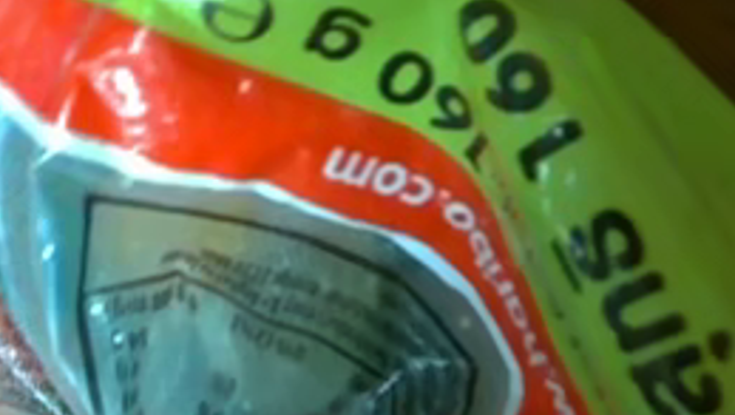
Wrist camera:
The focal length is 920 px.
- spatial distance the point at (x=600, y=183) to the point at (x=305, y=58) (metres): 0.03
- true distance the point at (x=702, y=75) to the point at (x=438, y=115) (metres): 0.03
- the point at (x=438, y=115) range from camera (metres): 0.08
